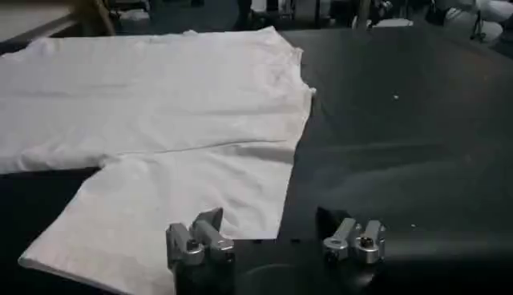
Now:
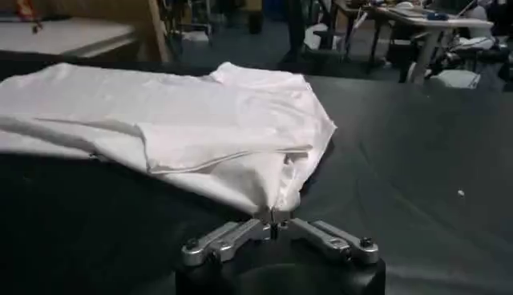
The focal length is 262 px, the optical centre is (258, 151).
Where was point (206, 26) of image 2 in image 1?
[143, 2]
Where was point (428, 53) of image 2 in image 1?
[368, 3]
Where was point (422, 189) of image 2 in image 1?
[376, 100]
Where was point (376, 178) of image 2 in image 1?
[342, 98]
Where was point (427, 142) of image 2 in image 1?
[376, 69]
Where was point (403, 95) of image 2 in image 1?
[352, 38]
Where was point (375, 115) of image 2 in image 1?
[332, 55]
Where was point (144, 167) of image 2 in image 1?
moved
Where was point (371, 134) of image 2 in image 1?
[332, 69]
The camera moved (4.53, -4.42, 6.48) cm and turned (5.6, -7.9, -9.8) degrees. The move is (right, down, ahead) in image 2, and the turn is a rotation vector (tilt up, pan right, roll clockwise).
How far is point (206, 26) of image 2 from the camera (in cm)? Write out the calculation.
Same point in image 1: (143, 2)
Lens distortion: small
Without the rotation = (143, 2) rotated by (-5.6, 7.9, 9.8) degrees = (210, 27)
Parallax in x = 210 - 206 = 4 px, too small to triangulate
Depth by eye ≈ 476.8 cm
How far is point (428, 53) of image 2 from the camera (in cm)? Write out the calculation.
Same point in image 1: (368, 3)
Lens distortion: small
Without the rotation = (368, 3) rotated by (-5.6, 7.9, 9.8) degrees = (430, 49)
Parallax in y = 49 - 53 = -4 px, too small to triangulate
Depth by eye ≈ 141.6 cm
